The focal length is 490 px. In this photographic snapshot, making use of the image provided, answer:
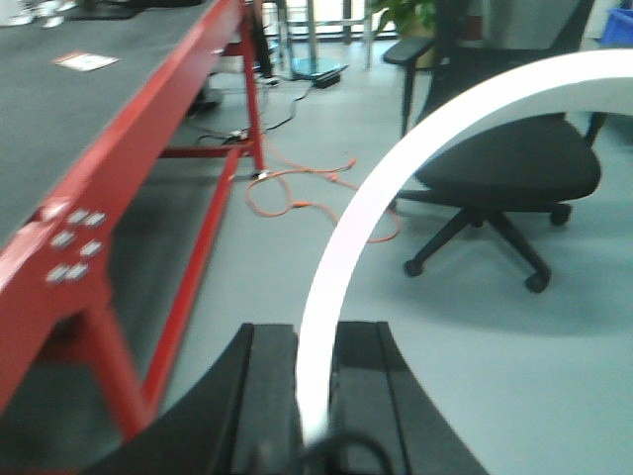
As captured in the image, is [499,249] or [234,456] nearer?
[234,456]

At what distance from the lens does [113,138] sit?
2.472ft

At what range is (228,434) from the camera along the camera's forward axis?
0.247ft

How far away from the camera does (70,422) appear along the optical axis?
1.250 m

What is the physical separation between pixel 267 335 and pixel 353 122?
8.988 ft

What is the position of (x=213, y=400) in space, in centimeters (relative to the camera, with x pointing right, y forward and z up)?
(-1.5, 8.3, -3.1)

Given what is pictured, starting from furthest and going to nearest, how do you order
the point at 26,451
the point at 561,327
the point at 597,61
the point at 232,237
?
the point at 232,237, the point at 561,327, the point at 26,451, the point at 597,61

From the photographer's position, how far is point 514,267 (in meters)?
1.617

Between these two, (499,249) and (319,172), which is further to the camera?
(319,172)

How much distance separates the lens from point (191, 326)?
4.852 ft

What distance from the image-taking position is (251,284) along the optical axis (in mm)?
1637

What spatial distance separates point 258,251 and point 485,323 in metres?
0.796

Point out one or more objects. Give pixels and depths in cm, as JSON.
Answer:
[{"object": "PVC pipe", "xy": [369, 203], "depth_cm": 10.8}]

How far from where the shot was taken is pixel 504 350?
136.5cm

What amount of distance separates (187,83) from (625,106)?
984 millimetres

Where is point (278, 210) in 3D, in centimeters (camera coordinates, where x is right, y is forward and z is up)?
(-10.5, 199.0, 1.9)

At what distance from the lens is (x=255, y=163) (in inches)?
86.80

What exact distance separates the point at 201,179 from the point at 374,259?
0.890 metres
